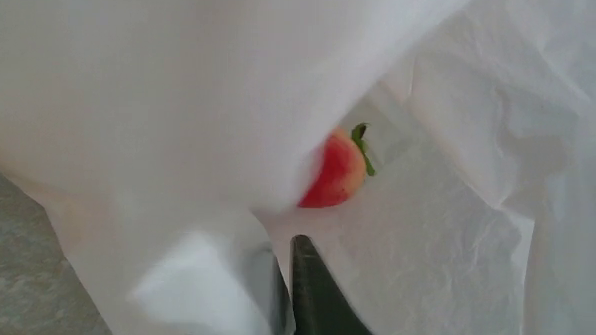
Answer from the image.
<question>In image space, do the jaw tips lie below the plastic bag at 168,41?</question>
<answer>Yes.</answer>
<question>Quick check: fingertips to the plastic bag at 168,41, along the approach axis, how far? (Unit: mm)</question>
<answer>Approx. 74 mm.</answer>
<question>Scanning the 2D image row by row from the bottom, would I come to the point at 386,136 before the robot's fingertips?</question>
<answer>No.</answer>
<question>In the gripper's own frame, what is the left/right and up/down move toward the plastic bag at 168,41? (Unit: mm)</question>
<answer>I'd say 41 mm left and 33 mm up.</answer>
